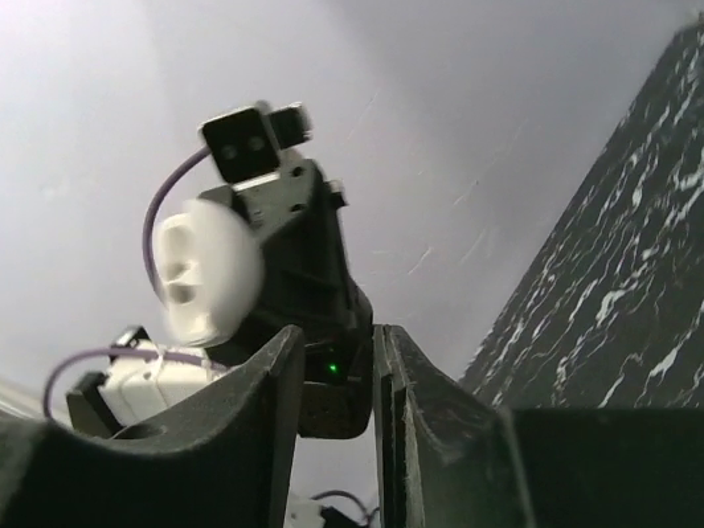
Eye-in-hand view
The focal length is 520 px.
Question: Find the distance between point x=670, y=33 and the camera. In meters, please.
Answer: 0.71 meters

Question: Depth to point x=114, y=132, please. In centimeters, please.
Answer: 81 centimeters

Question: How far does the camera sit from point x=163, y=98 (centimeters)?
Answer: 79 centimeters

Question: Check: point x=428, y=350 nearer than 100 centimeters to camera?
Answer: yes

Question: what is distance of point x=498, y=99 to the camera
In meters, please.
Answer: 0.75 meters

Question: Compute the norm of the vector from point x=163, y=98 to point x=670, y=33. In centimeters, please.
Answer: 73 centimeters

